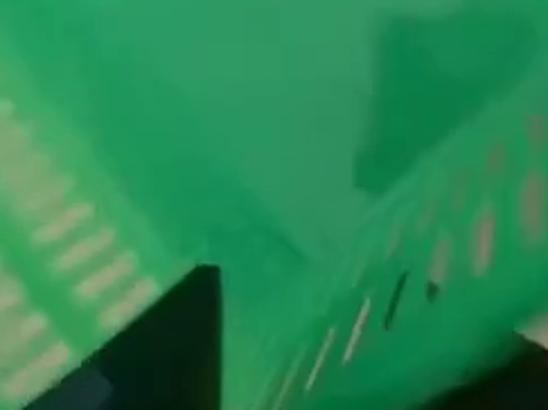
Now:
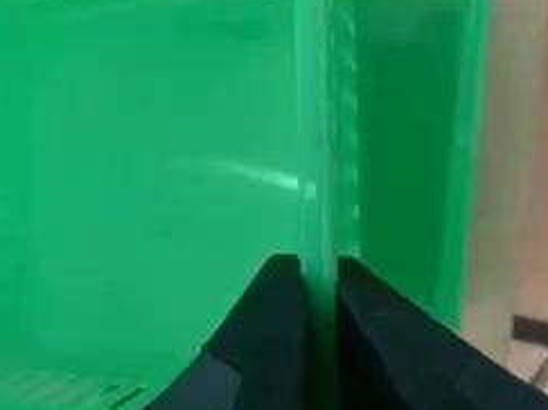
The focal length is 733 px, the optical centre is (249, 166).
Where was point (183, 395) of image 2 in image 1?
on the gripper
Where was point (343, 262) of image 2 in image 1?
on the gripper
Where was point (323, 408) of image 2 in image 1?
on the gripper
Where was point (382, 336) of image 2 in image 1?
on the gripper
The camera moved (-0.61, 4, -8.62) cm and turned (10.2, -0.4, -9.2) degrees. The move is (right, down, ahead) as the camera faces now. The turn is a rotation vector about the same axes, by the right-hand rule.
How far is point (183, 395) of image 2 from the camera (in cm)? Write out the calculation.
Match in image 1: it moves with the camera, so can't triangulate
Depth ≈ 6.5 cm
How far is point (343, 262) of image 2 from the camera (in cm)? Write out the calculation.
Match in image 1: it moves with the camera, so can't triangulate
Depth ≈ 10.2 cm
